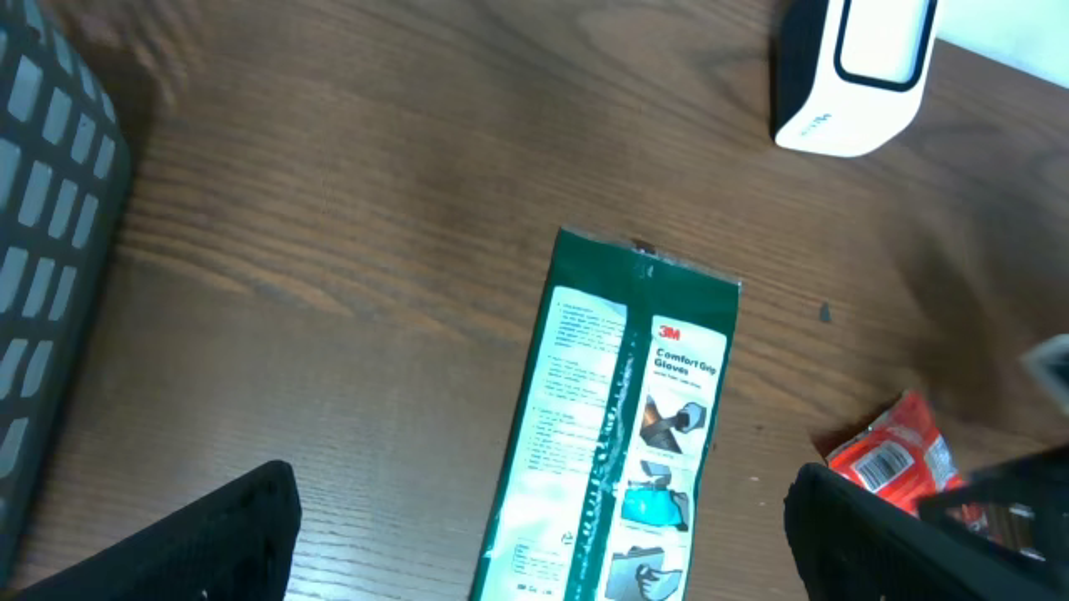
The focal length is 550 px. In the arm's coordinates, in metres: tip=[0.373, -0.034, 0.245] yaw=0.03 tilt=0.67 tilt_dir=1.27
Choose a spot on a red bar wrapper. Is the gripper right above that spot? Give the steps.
Red bar wrapper: at (896, 461)
Going straight down, the gripper lands at: (435, 420)
Error right in the image: about 0.316 m
Error up in the image: about -0.028 m
Image right, in the arm's axes = (cos(yaw), sin(yaw)) = (cos(0.03), sin(0.03)) = (1.000, 0.030)
Image up, in the arm's axes = (-sin(yaw), cos(yaw)) = (-0.030, 1.000)
Move = error right * image right + error up * image up = 0.316 * (1.000, 0.030) + (-0.028) * (-0.030, 1.000) = (0.317, -0.019) m
New position = tip + move = (0.373, -0.034) + (0.317, -0.019) = (0.690, -0.053) m
Distance to move = sqrt(0.317^2 + (-0.019)^2) = 0.318 m
Lined up (within 0.02 m)? 0.318 >= 0.02, so no
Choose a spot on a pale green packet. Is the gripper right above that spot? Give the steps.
Pale green packet: at (610, 439)
Going straight down, the gripper lands at: (435, 420)
Error right in the image: about 0.112 m
Error up in the image: about -0.011 m
Image right, in the arm's axes = (cos(yaw), sin(yaw)) = (cos(0.03), sin(0.03)) = (1.000, 0.030)
Image up, in the arm's axes = (-sin(yaw), cos(yaw)) = (-0.030, 1.000)
Move = error right * image right + error up * image up = 0.112 * (1.000, 0.030) + (-0.011) * (-0.030, 1.000) = (0.112, -0.008) m
New position = tip + move = (0.373, -0.034) + (0.112, -0.008) = (0.485, -0.042) m
Distance to move = sqrt(0.112^2 + (-0.008)^2) = 0.112 m
Lined up (within 0.02 m)? 0.112 >= 0.02, so no
